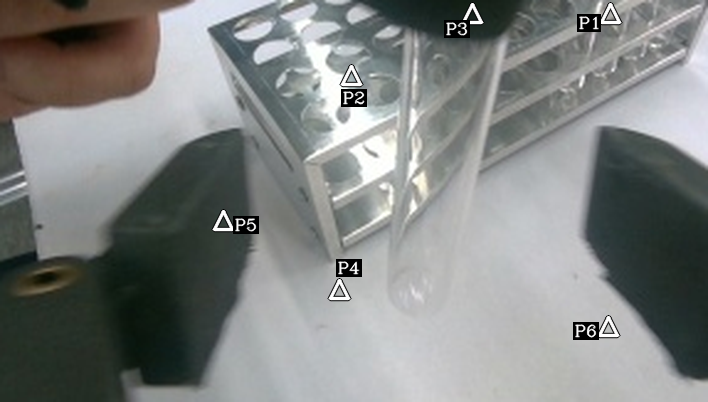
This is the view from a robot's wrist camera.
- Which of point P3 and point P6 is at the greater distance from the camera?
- point P6
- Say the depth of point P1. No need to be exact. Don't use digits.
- twenty-three centimetres
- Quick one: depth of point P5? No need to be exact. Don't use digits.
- nine centimetres
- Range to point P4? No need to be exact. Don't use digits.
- twenty-four centimetres
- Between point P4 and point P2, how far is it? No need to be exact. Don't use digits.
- ten centimetres
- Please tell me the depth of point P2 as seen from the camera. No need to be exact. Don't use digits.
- twenty-two centimetres
